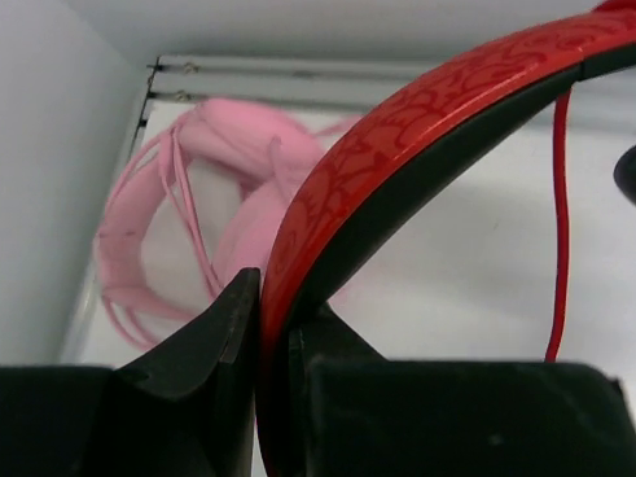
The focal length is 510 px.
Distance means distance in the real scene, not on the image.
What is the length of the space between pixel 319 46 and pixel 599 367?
0.330 metres

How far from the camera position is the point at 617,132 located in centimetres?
35.6

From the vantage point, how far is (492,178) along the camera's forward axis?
36.5 cm

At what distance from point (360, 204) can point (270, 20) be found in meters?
0.388

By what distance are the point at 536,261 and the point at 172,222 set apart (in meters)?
0.277

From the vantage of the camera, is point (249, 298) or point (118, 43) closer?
point (249, 298)

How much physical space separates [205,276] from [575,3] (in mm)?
307

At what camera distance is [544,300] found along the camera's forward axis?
13.35 inches

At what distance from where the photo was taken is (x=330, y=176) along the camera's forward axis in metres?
0.100

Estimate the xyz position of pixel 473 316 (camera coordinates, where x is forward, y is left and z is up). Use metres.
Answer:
(0.348, -0.105, -0.053)

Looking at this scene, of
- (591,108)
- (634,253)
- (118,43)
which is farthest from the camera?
(118,43)

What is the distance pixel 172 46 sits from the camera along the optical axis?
502 mm

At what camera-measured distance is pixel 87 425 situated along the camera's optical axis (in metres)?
0.035

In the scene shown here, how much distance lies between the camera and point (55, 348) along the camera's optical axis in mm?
501

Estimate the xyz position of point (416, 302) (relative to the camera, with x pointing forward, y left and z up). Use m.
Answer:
(0.359, -0.068, -0.045)

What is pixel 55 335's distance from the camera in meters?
0.501

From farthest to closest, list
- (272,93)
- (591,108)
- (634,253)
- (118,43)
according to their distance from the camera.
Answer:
1. (118,43)
2. (272,93)
3. (591,108)
4. (634,253)

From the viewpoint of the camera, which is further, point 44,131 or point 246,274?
point 44,131

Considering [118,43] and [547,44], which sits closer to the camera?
[547,44]

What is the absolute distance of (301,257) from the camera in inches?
3.80

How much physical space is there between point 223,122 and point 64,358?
10.50 inches

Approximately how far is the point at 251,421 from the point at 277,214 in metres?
0.182

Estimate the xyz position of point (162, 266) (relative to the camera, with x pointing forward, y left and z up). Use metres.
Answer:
(0.413, 0.129, -0.023)
